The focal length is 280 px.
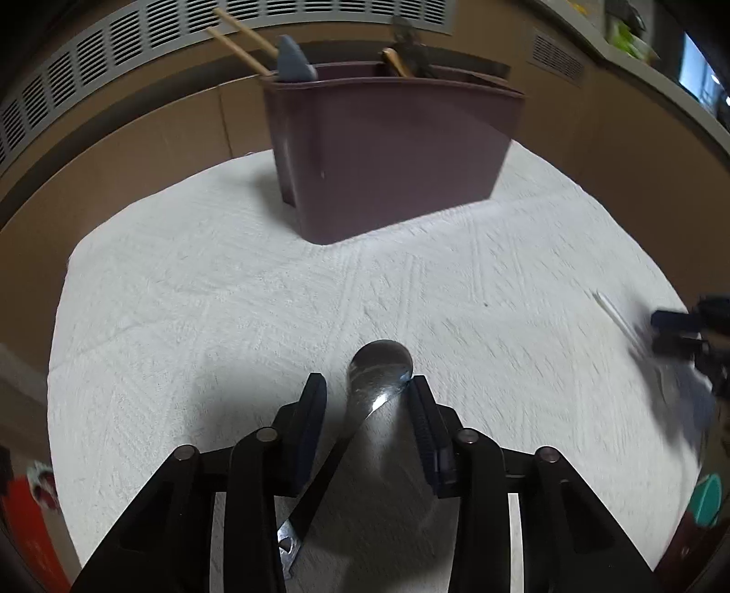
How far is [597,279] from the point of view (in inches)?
7.02

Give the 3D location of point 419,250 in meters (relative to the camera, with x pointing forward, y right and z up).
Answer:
(0.179, 0.035, 0.038)

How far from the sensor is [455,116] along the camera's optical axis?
0.446ft

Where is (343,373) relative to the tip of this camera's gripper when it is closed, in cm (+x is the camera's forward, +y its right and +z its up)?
(0.0, -1.0, 0.4)

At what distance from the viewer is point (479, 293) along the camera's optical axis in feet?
0.532

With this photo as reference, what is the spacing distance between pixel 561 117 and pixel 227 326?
0.784 m

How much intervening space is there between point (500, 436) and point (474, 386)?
3.0 cm

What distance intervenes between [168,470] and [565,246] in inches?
11.35

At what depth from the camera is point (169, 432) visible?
0.105m

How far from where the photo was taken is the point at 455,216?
0.203 metres

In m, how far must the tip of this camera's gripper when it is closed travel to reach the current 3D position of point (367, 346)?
0.017

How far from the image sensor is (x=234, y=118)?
0.217m

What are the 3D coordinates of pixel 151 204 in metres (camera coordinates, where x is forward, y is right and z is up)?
(0.208, -0.217, 0.105)

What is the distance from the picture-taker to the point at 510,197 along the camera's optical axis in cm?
23.0

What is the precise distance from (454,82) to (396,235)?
0.110 metres

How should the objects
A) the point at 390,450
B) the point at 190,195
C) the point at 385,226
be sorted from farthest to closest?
the point at 190,195 > the point at 385,226 > the point at 390,450

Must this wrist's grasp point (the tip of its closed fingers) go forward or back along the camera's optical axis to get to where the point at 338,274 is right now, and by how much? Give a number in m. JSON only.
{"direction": "forward", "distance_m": 0.034}

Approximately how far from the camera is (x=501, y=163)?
193mm

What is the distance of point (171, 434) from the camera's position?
105 mm

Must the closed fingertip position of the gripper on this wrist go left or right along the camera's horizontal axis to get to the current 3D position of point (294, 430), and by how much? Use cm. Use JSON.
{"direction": "left", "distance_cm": 2.2}

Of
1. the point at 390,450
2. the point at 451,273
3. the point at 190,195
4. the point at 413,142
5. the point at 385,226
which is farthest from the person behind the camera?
the point at 190,195

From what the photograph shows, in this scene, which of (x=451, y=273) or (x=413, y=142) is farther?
(x=451, y=273)

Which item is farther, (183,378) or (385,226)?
(385,226)

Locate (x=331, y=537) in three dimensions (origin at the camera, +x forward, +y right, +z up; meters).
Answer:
(0.088, -0.015, -0.095)

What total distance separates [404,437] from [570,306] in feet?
0.486

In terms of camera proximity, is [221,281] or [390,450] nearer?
[390,450]

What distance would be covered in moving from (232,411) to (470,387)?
0.116 m
